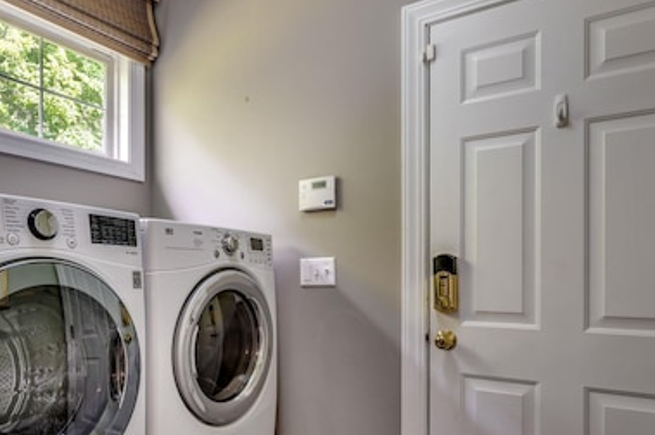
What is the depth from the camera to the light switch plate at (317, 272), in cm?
186.7
